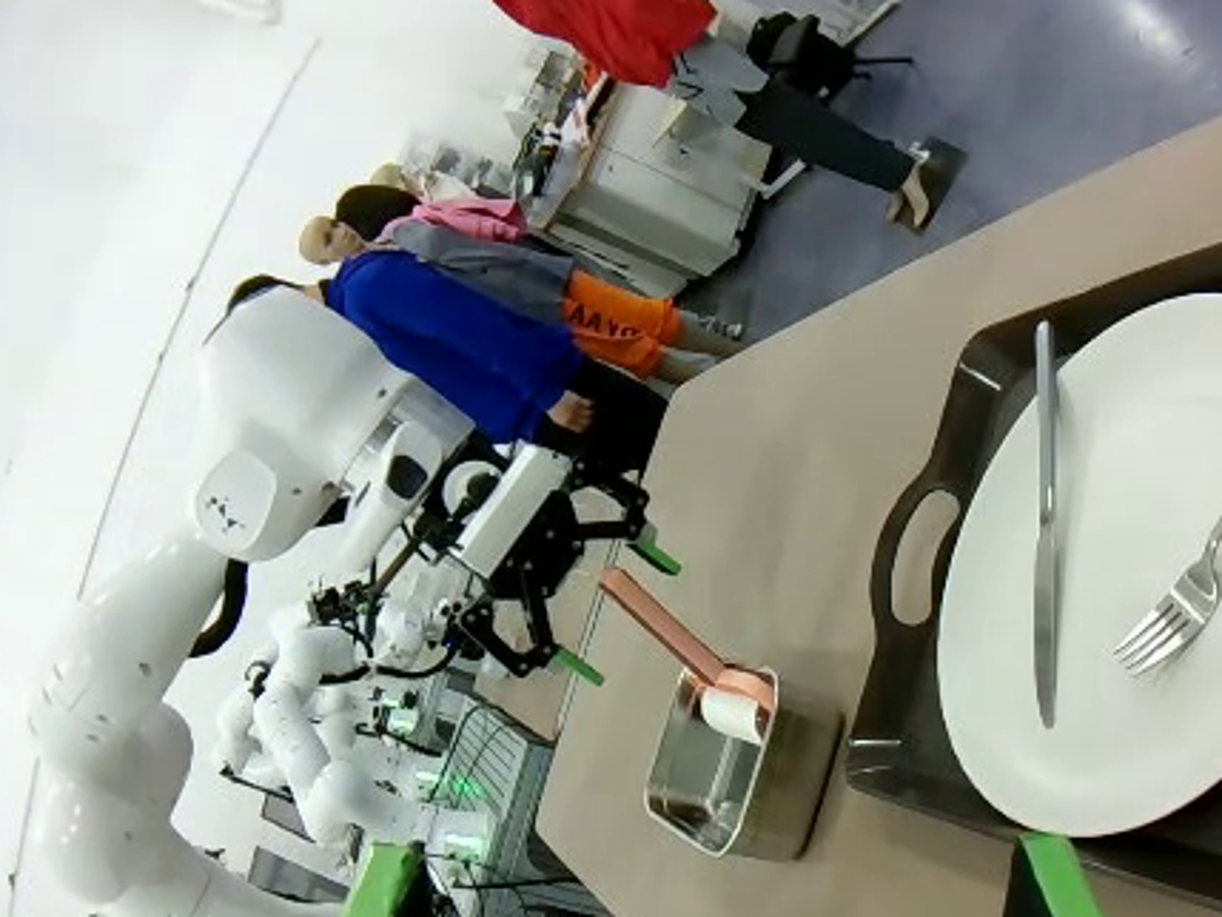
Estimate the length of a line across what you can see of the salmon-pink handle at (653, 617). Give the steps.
Actual size ≈ 10.5 cm
Opposite edges: (605, 573), (719, 676)
Apparent size = sqrt((719 - 605)^2 + (676 - 573)^2) = 154 px
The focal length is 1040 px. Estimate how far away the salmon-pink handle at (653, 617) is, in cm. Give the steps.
Depth = focal length * actual size / apparent size = 1040 * 10.5 / 154 = 70.9 cm
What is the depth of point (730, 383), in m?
1.119
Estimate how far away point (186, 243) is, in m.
4.102
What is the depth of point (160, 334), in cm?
408.7
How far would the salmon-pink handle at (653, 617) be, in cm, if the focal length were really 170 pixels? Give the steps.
Depth = focal length * actual size / apparent size = 170 * 10.5 / 154 = 11.6 cm
